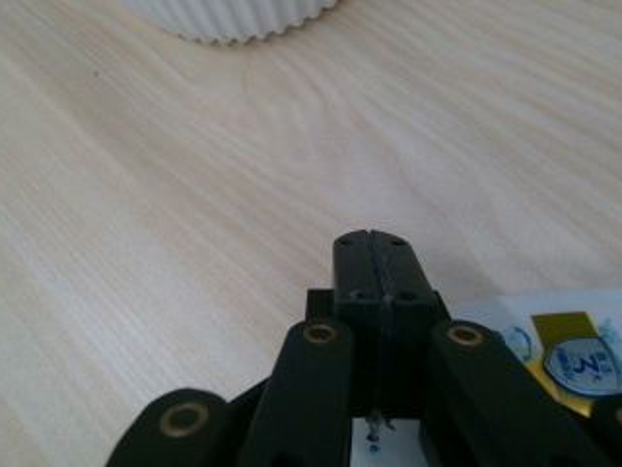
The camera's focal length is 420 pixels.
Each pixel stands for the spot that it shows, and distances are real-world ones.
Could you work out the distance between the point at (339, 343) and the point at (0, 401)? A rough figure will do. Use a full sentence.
Measured in 3D, the distance from the point at (339, 343) to the point at (0, 401) is 14 cm.
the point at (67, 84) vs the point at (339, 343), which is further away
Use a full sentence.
Between the point at (67, 84) and the point at (339, 343), the one lying at greater depth is the point at (67, 84).
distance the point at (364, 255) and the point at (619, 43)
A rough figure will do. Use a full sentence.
Going straight from the point at (364, 255) to the point at (619, 43) covers 13 cm.
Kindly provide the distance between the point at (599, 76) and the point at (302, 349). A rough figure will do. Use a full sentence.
The Euclidean distance from the point at (599, 76) to the point at (302, 349) measures 15 cm.
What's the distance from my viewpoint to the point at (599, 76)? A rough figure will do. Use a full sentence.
The distance between the lens and the point at (599, 76) is 14 cm.
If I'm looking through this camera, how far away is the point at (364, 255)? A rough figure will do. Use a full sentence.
Seen from the camera, the point at (364, 255) lies at a depth of 9 cm.
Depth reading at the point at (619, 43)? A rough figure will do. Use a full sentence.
Relative to the camera, the point at (619, 43) sits at a depth of 14 cm.
